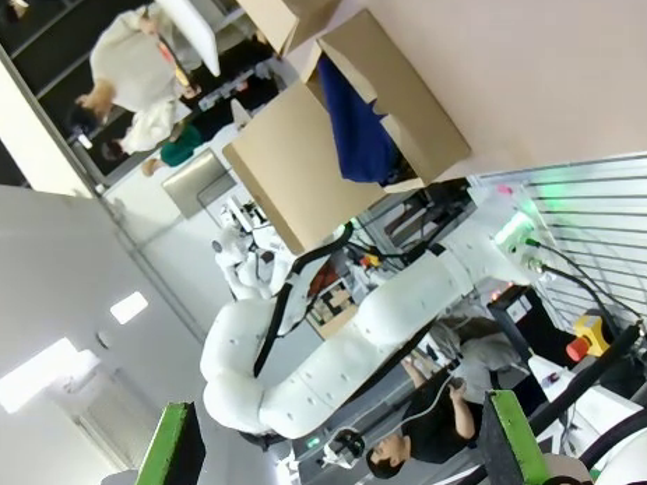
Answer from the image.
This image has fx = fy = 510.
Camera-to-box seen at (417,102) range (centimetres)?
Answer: 65
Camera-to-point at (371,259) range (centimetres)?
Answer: 270
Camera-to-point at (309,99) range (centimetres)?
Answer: 84
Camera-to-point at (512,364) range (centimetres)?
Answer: 288
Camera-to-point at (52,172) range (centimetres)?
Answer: 506
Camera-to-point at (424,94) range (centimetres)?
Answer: 65
